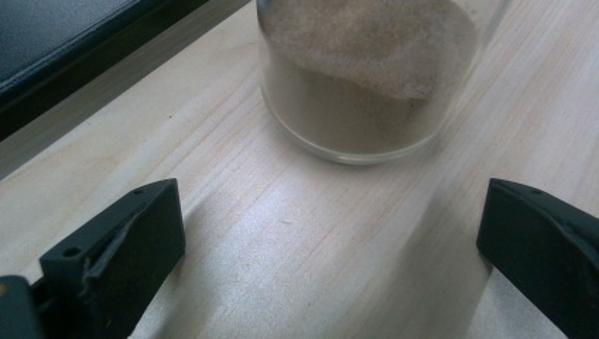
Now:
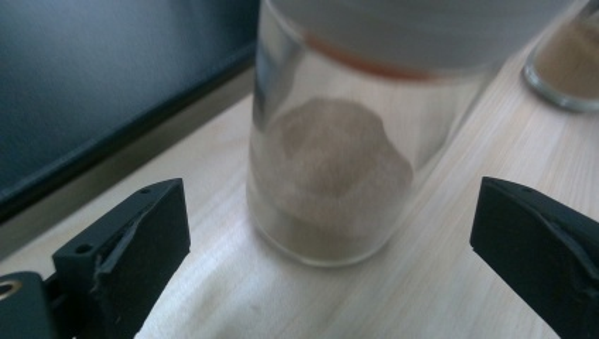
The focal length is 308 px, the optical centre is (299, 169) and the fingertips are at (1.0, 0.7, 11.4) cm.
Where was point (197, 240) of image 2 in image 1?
[208, 153]
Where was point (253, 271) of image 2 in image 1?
[278, 180]
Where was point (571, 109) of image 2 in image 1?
out of view
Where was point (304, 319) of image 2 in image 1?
[344, 230]
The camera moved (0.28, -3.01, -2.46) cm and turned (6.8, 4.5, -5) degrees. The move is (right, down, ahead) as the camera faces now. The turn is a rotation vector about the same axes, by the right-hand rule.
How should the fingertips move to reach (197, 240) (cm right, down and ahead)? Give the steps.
Same point in image 1: (208, 153)
Lens distortion: small
Corrected for the turn = (208, 153) rotated by (-6.8, -4.5, 5) degrees = (181, 180)
Shift in y = 180 - 240 = -60 px
Pixels from centre = 180 - 169 = 11 px
Depth = (focal length * move down - pixels from centre * move ahead) / shift = (308 * (-3.01) - 11 * (-2.46)) / (-60) = (-927.08 - (-27.06)) / (-60) = -900.02 / (-60) = 15.0 cm
Right of the camera = (x - centre x) * depth / focal length = (197 - 299) * 15.0 / 308 = -5.0 cm
Down from the camera = (y - centre y) * depth / focal length = (240 - 169) * 15.0 / 308 = 3.5 cm
Offset = (right, down, depth) - fingertips = (-5.0, 3.5, 15.0) - (1.0, 0.7, 11.4) = (-6.0, 2.8, 3.6) cm
Between the fingers? no
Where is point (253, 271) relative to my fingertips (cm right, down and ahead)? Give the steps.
Same point in image 1: (278, 180)
Lens distortion: small
Corrected for the turn = (278, 180) rotated by (-6.8, -4.5, 5) degrees = (251, 214)
Shift in y = 214 - 271 = -57 px
Pixels from centre = 214 - 169 = 45 px
Depth = (focal length * move down - pixels from centre * move ahead) / shift = (308 * (-3.01) - 45 * (-2.46)) / (-57) = (-927.08 - (-110.7)) / (-57) = -816.38 / (-57) = 14.3 cm
Right of the camera = (x - centre x) * depth / focal length = (253 - 299) * 14.3 / 308 = -2.1 cm
Down from the camera = (y - centre y) * depth / focal length = (271 - 169) * 14.3 / 308 = 4.7 cm
Offset = (right, down, depth) - fingertips = (-2.1, 4.7, 14.3) - (1.0, 0.7, 11.4) = (-3.1, 4.0, 2.9) cm
Between the fingers? no
